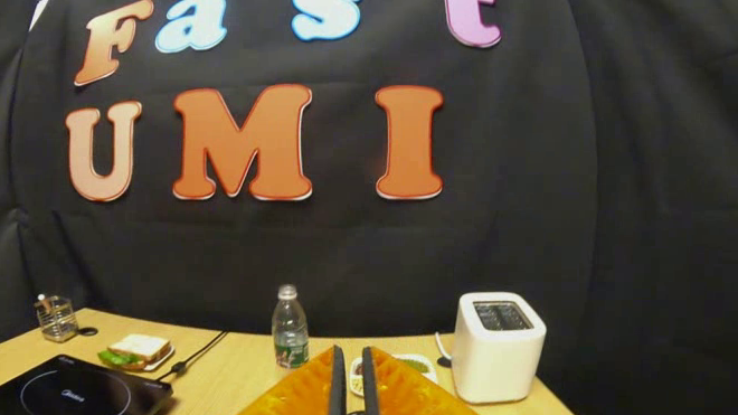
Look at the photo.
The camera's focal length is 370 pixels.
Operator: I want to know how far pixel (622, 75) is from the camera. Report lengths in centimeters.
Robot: Maybe 76 cm.
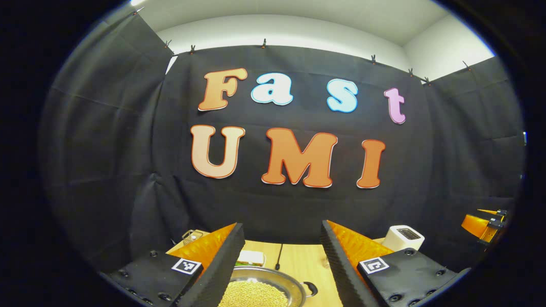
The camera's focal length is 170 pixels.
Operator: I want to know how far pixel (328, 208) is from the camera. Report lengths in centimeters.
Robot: Maybe 82 cm.
